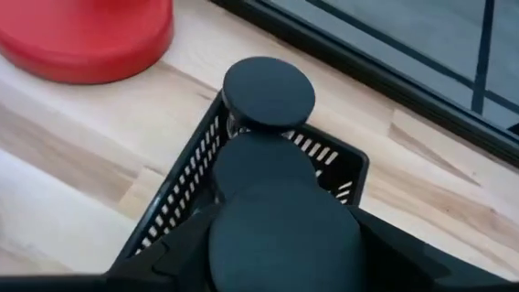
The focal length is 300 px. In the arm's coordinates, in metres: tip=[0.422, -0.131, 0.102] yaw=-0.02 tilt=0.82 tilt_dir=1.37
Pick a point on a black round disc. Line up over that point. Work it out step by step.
Black round disc: pixel (283, 252)
Spot straight below the gripper: (282, 216)
Offset right in the image ≈ -0.008 m
Offset up in the image ≈ -0.017 m
Image right, in the arm's axes = (cos(yaw), sin(yaw)) = (cos(-0.02), sin(-0.02)) = (1.000, -0.020)
Image up, in the arm's axes = (-sin(yaw), cos(yaw)) = (0.020, 1.000)
Move = offset right · image right + offset up · image up = -0.008 · (1.000, -0.020) + (-0.017) · (0.020, 1.000) = (-0.008, -0.017) m
Target = tip + move = (0.422, -0.131) + (-0.008, -0.017) = (0.414, -0.148) m
Length of the move = √((-0.008)² + (-0.017)²) = 0.019 m
Lined up before the move (within 0.02 m)? 0.019 < 0.02, so yes
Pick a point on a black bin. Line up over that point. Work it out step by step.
Black bin: pixel (181, 198)
Spot straight below the gripper: (282, 216)
Offset right in the image ≈ -0.041 m
Offset up in the image ≈ 0.030 m
Image right, in the arm's axes = (cos(yaw), sin(yaw)) = (cos(-0.02), sin(-0.02)) = (1.000, -0.020)
Image up, in the arm's axes = (-sin(yaw), cos(yaw)) = (0.020, 1.000)
Move = offset right · image right + offset up · image up = -0.041 · (1.000, -0.020) + 0.030 · (0.020, 1.000) = (-0.040, 0.031) m
Target = tip + move = (0.422, -0.131) + (-0.040, 0.031) = (0.382, -0.100) m
Length of the move = √((-0.040)² + 0.031²) = 0.051 m
Lined up before the move (within 0.02 m)? 0.051 ≥ 0.02, so no
